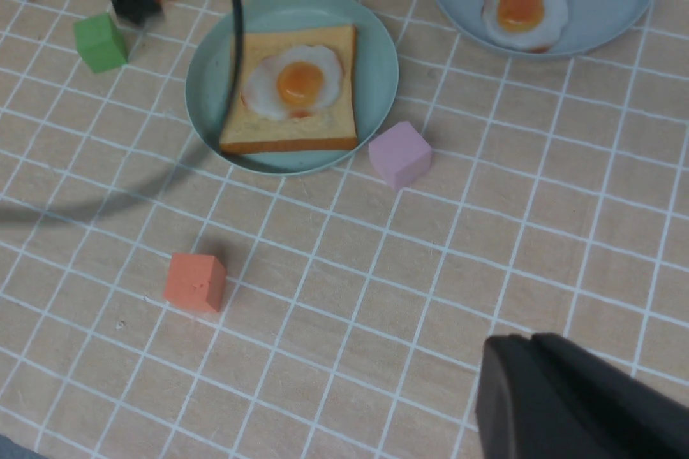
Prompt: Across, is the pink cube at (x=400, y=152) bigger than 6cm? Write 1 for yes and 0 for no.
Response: 0

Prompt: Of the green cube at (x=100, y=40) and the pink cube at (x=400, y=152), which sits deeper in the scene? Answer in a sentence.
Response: The green cube, it's more distant.

